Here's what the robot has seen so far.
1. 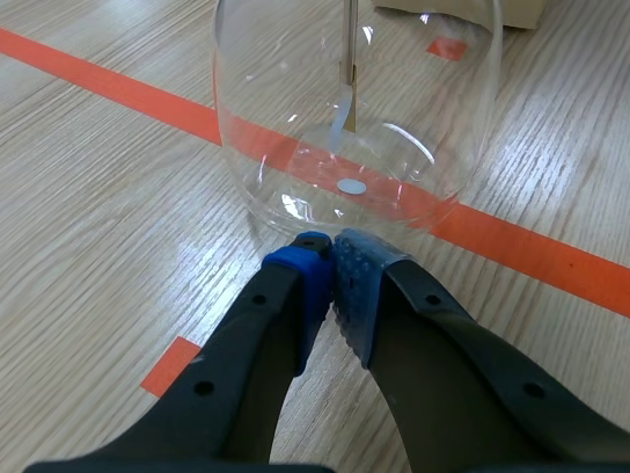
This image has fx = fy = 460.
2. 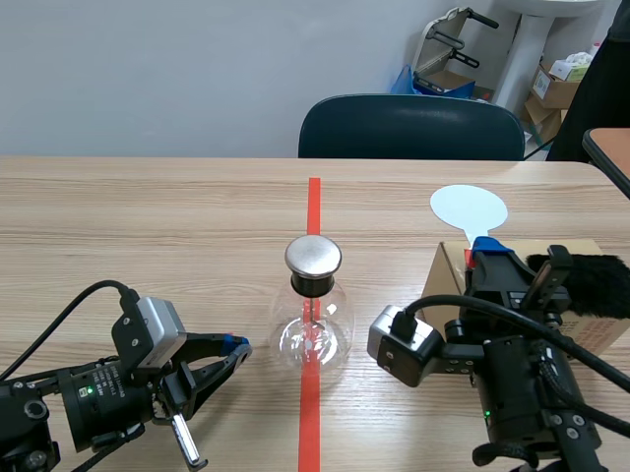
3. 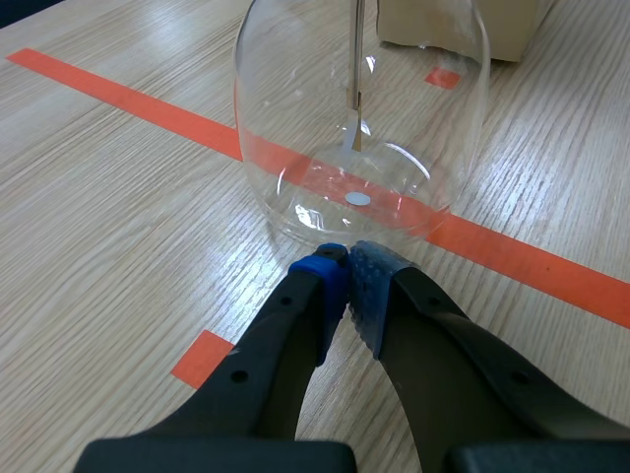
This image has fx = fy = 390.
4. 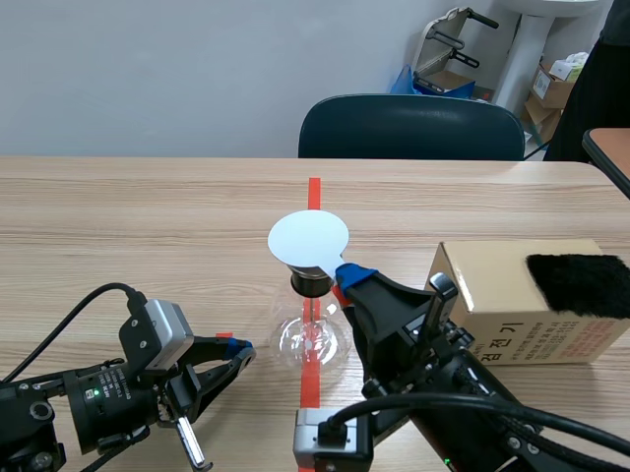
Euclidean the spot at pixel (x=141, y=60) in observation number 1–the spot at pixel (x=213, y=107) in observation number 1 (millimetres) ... 71
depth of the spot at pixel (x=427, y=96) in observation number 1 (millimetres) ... 225
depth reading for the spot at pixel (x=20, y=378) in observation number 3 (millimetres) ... 145
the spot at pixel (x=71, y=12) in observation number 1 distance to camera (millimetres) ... 311
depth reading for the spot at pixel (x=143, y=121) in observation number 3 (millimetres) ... 241
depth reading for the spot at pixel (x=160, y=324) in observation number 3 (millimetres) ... 154
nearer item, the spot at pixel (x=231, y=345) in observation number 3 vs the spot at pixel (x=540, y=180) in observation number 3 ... spot at pixel (x=231, y=345) in observation number 3
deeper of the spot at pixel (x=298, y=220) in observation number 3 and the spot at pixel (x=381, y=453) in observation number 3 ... spot at pixel (x=298, y=220) in observation number 3
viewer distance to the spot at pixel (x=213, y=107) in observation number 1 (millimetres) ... 231
